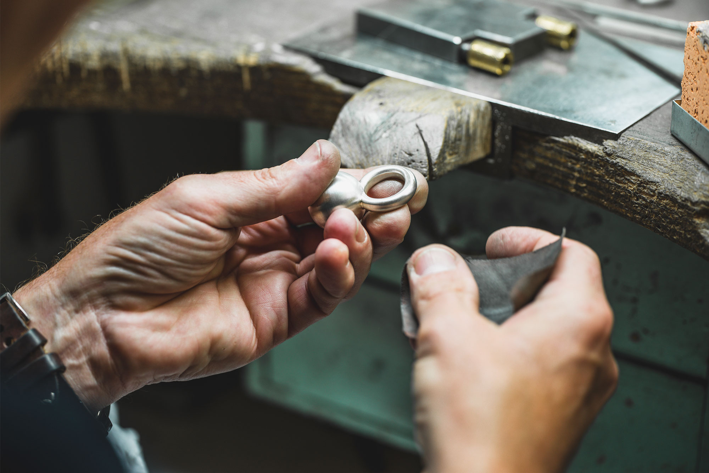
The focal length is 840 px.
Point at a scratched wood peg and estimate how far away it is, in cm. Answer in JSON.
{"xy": [412, 127], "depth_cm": 39.0}
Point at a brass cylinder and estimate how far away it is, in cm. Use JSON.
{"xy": [490, 57], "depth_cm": 44.3}
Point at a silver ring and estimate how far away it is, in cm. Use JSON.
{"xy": [391, 199], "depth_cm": 35.7}
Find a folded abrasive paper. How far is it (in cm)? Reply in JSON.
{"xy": [496, 284], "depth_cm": 32.8}
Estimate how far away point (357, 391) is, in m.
0.60
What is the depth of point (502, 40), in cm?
45.5
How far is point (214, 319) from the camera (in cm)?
38.3
